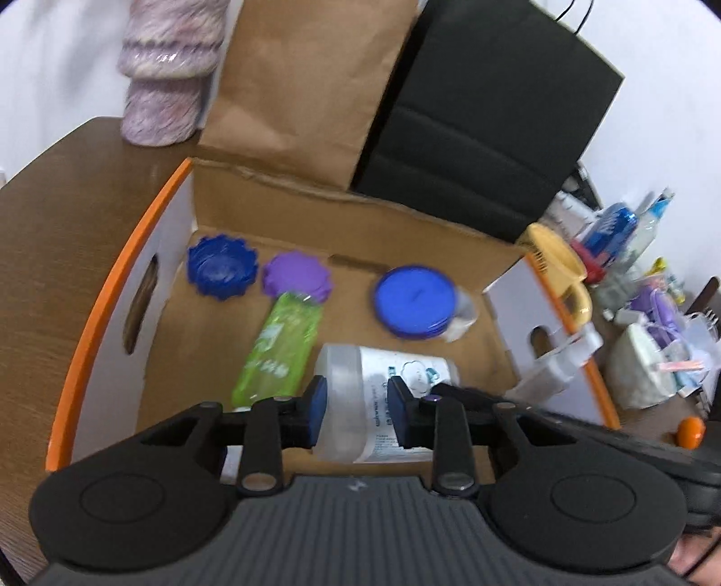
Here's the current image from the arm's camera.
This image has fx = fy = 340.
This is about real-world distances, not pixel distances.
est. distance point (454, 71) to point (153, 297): 35.1 centimetres
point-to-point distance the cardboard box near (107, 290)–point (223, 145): 31.8 centimetres
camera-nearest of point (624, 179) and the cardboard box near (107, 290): the cardboard box near (107, 290)
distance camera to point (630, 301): 47.6 centimetres
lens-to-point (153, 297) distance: 18.3 centimetres
